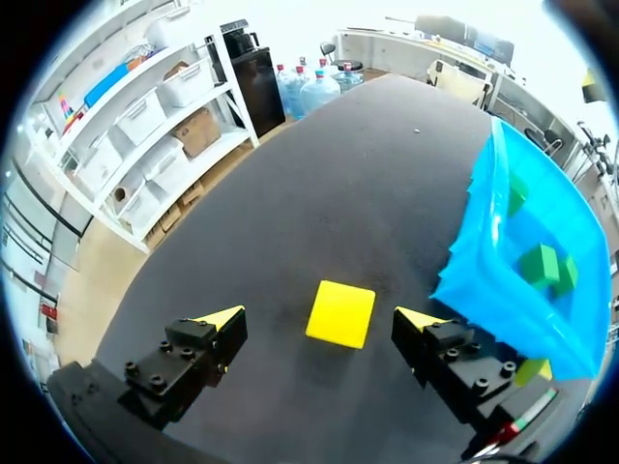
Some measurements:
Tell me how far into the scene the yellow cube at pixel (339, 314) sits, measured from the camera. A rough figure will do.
approx. 0.10 m
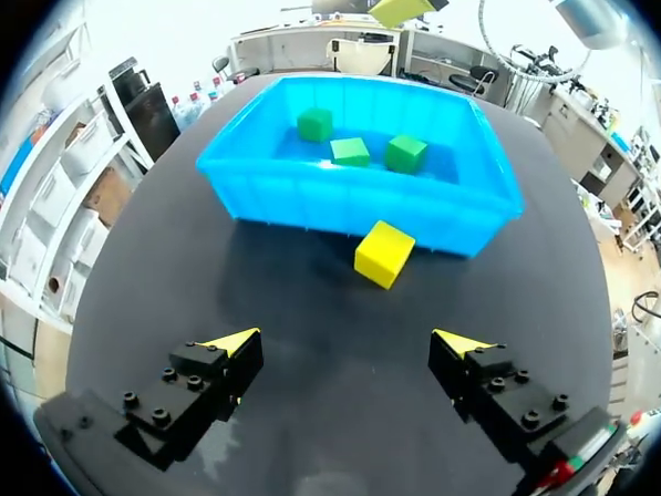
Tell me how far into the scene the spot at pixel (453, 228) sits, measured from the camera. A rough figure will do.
approx. 0.14 m
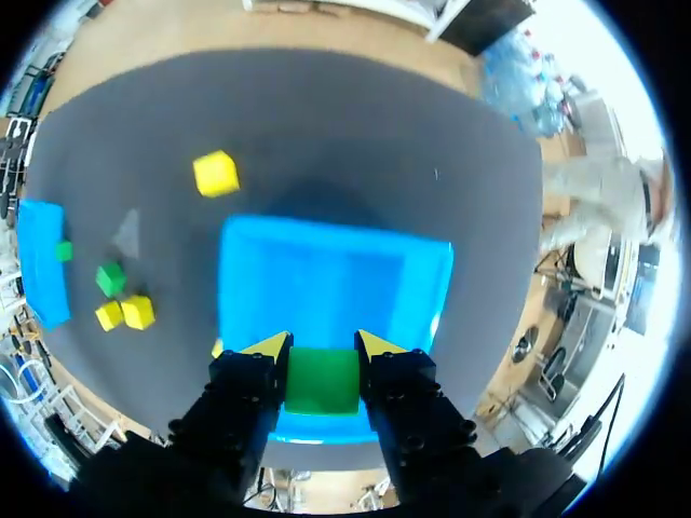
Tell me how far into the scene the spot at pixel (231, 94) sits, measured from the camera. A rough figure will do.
approx. 0.18 m
